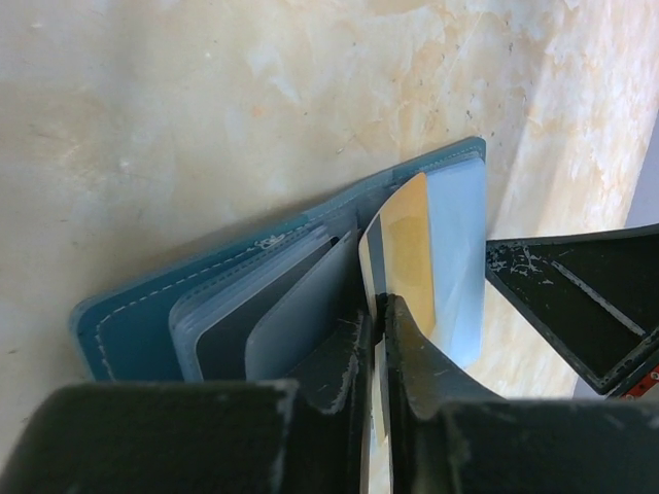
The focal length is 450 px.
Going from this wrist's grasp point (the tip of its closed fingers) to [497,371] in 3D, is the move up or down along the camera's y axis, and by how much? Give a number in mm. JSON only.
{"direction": "down", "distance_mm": 58}

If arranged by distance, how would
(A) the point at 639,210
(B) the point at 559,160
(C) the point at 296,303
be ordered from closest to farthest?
(C) the point at 296,303 < (B) the point at 559,160 < (A) the point at 639,210

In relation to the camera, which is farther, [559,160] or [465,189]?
[559,160]

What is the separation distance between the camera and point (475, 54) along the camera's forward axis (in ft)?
0.547

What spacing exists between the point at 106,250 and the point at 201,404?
2.77 inches

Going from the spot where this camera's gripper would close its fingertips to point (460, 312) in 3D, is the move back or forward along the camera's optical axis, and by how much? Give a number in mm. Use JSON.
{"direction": "forward", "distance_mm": 45}

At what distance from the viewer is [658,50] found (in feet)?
1.192

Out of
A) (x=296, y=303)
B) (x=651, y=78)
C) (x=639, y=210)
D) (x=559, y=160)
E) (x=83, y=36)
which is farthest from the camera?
(x=639, y=210)

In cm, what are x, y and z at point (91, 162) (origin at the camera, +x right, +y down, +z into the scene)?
(-4.4, -1.6, 8.8)

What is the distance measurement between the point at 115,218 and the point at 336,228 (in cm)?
5.9

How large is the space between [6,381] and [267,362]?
55 millimetres

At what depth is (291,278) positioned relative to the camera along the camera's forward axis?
124 millimetres

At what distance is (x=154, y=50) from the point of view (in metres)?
0.091

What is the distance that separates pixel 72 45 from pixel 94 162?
0.066 ft

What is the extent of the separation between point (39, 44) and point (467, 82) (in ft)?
0.455

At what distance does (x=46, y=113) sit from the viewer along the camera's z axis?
0.268 ft

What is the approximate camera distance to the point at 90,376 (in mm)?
97

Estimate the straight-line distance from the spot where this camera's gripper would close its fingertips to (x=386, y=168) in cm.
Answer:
4.6

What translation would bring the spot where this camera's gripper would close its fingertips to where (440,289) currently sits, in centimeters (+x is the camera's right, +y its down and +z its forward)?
(2.9, -0.2, 3.0)

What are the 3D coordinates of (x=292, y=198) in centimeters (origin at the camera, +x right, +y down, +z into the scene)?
(-1.0, -1.3, 12.3)

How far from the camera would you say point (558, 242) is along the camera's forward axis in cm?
17.0

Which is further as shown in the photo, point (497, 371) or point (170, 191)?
point (497, 371)

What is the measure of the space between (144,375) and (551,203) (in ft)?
0.811

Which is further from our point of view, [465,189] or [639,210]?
[639,210]

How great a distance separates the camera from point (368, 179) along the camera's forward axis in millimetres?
142

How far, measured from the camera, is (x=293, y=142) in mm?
119

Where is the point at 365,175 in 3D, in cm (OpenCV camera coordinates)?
(1.2, -2.3, 14.0)
